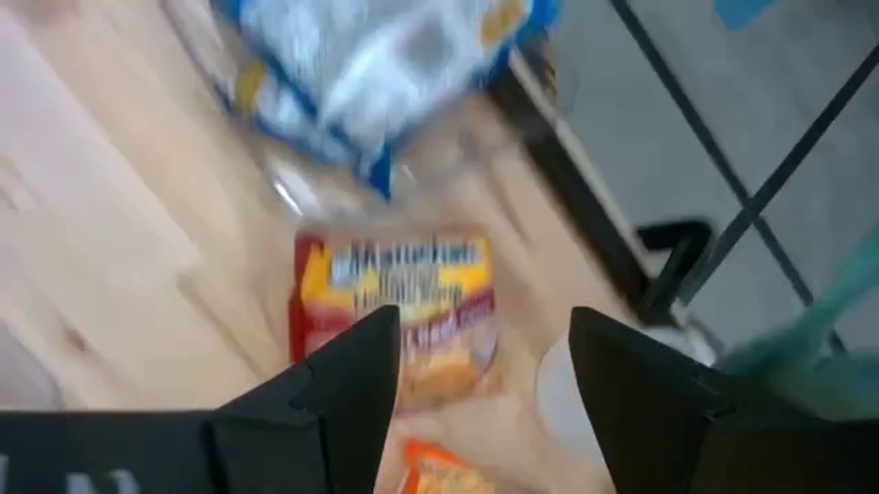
Query: Based on this wrist cam shot, is the blue-and-white noodle packet left of where the TCP is now?
Result: Yep
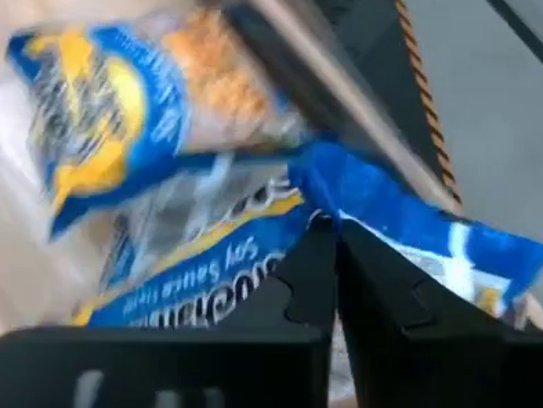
Query: Based on this wrist cam shot, is the blue packet at x=154, y=98 left of where the TCP is now?
Result: Yep
